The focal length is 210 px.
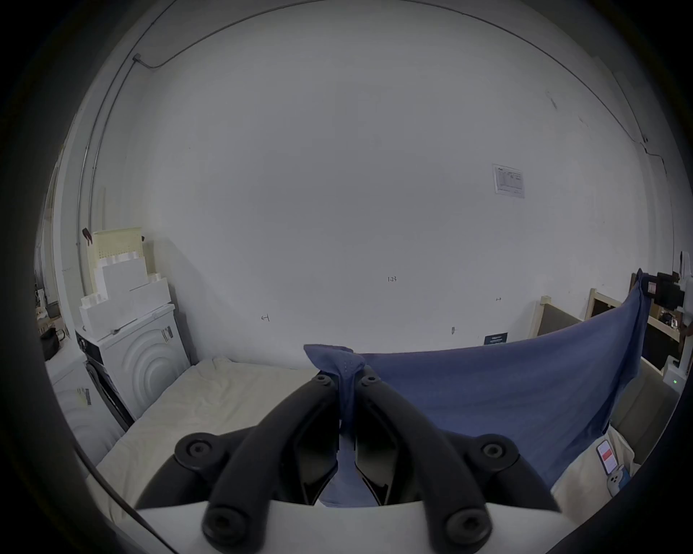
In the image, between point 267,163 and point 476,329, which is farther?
point 476,329

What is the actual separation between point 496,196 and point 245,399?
4.964ft

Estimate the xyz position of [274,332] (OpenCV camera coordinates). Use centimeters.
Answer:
(-38.4, 28.6, 101.1)

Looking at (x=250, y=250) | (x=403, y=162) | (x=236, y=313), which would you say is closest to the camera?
(x=403, y=162)

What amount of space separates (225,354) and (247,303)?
0.421 metres

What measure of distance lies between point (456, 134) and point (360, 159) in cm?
50.7

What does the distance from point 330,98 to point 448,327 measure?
129.7 centimetres

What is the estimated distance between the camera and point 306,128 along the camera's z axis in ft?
2.590

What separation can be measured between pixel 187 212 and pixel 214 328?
0.707m

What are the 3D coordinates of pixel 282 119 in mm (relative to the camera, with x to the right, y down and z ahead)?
(-318, -784, 780)

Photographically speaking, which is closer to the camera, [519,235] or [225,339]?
[519,235]

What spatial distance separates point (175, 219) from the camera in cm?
92.4

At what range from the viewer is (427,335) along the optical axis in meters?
0.961

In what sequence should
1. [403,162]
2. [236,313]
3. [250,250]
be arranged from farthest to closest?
1. [236,313]
2. [250,250]
3. [403,162]

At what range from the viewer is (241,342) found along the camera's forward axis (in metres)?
1.045

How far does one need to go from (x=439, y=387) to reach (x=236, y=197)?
1086 millimetres

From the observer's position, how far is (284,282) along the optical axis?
95.2cm

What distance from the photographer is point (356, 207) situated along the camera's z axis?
860 millimetres

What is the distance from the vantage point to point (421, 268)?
89.8cm

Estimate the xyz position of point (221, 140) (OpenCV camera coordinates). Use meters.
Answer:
(-0.689, -0.754, 0.812)

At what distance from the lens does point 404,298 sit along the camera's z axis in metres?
0.930

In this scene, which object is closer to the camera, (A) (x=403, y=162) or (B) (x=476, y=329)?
(A) (x=403, y=162)

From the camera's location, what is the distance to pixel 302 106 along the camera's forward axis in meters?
0.760
